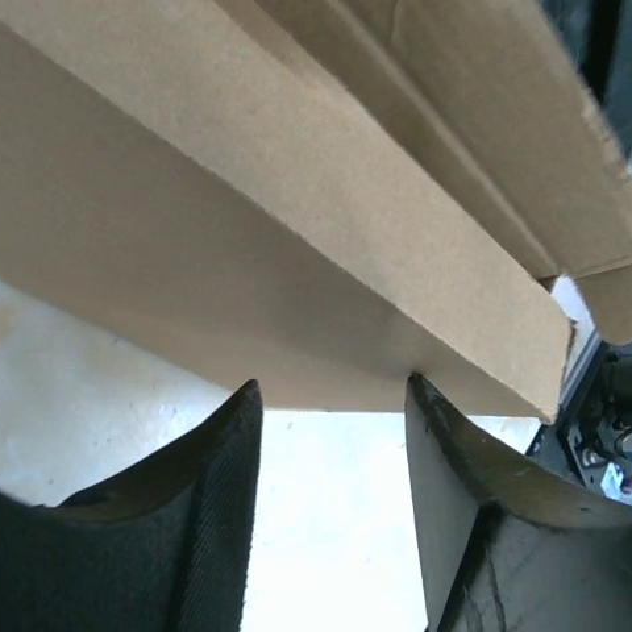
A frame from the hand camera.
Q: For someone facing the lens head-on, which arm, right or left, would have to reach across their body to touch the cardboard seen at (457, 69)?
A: right
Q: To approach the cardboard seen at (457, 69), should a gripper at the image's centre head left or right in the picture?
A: right
